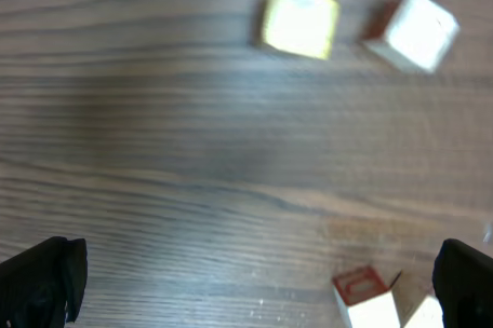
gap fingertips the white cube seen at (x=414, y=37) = 153 mm.
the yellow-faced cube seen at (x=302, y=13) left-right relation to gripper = Right.
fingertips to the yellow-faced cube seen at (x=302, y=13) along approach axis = 109 mm.
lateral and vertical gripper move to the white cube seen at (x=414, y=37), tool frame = 90 mm right, 37 mm up.
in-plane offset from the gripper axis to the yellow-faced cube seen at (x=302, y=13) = 28 mm right, 50 mm up.
